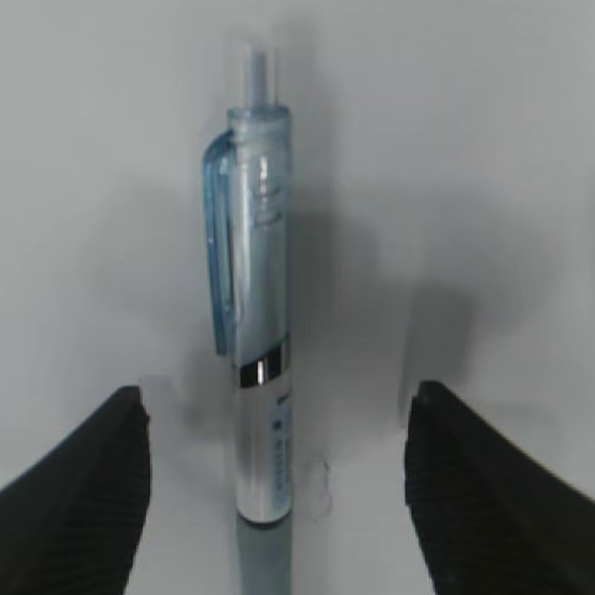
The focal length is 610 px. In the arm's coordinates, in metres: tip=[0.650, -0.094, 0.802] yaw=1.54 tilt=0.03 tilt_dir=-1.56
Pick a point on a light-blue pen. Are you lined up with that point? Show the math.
Light-blue pen: at (259, 361)
Spot straight below the gripper: (274, 402)
Gap right in the image ~ -0.002 m
Gap up in the image ~ 0.010 m
Image right, in the arm's axes = (cos(yaw), sin(yaw)) = (cos(1.54), sin(1.54)) = (0.031, 1.000)
Image up, in the arm's axes = (-sin(yaw), cos(yaw)) = (-1.000, 0.031)
Move = gap right * image right + gap up * image up = -0.002 * (0.031, 1.000) + 0.010 * (-1.000, 0.031) = (-0.010, -0.002) m
Target = tip + move = (0.650, -0.094) + (-0.010, -0.002) = (0.640, -0.096) m
Length of the move = sqrt((-0.010)**2 + (-0.002)**2) = 0.010 m
Lined up (within 0.02 m)? 0.010 < 0.02, so yes
